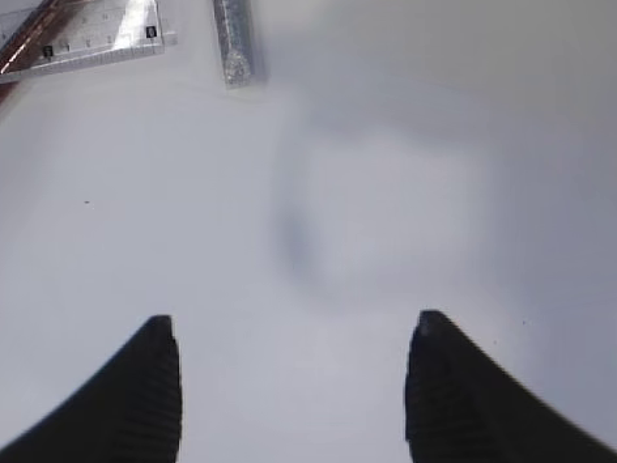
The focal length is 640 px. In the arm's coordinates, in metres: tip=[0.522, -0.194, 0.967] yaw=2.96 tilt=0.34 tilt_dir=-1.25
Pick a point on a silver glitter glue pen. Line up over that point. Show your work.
Silver glitter glue pen: pixel (233, 24)
Going straight down, the gripper lands at: (345, 202)
Offset right in the picture ≈ -0.051 m
Offset up in the picture ≈ 0.079 m
Picture right, in the arm's axes = (cos(yaw), sin(yaw)) = (cos(2.96), sin(2.96)) = (-0.984, 0.181)
Picture up, in the arm's axes = (-sin(yaw), cos(yaw)) = (-0.181, -0.984)
Move = offset right · picture right + offset up · picture up = -0.051 · (-0.984, 0.181) + 0.079 · (-0.181, -0.984) = (0.036, -0.087) m
Goal = tip + move = (0.522, -0.194) + (0.036, -0.087) = (0.558, -0.281) m
Length of the move = √(0.036² + (-0.087)²) = 0.094 m
Lined up before moving (within 0.02 m)? 0.094 ≥ 0.02, so no
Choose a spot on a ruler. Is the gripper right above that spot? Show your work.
Ruler: pixel (119, 25)
Going straight down, the gripper lands at: (345, 202)
Offset right in the picture ≈ -0.107 m
Offset up in the picture ≈ 0.080 m
Picture right, in the arm's axes = (cos(yaw), sin(yaw)) = (cos(2.96), sin(2.96)) = (-0.984, 0.181)
Picture up, in the arm's axes = (-sin(yaw), cos(yaw)) = (-0.181, -0.984)
Move = offset right · picture right + offset up · picture up = -0.107 · (-0.984, 0.181) + 0.080 · (-0.181, -0.984) = (0.091, -0.098) m
Goal = tip + move = (0.522, -0.194) + (0.091, -0.098) = (0.613, -0.292) m
Length of the move = √(0.091² + (-0.098)²) = 0.134 m
Lined up (within 0.02 m)? 0.134 ≥ 0.02, so no
